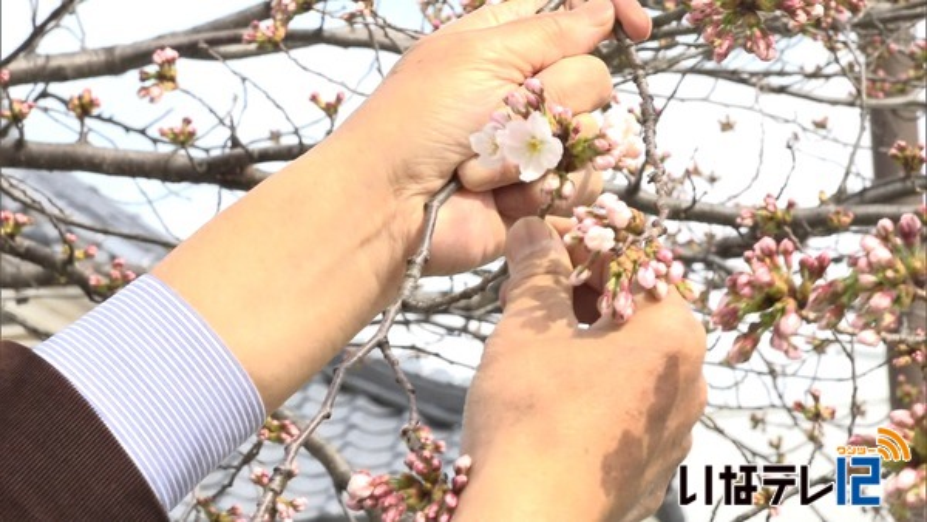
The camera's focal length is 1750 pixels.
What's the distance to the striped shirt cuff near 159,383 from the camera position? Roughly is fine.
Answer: 68 centimetres
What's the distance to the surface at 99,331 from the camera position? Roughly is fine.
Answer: 69 centimetres
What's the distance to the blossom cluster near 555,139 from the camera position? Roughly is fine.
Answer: 68 centimetres
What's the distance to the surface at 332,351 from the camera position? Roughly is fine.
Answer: 72 centimetres
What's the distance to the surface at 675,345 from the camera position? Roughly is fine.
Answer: 63 centimetres
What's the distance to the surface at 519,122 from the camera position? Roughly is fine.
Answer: 67 centimetres
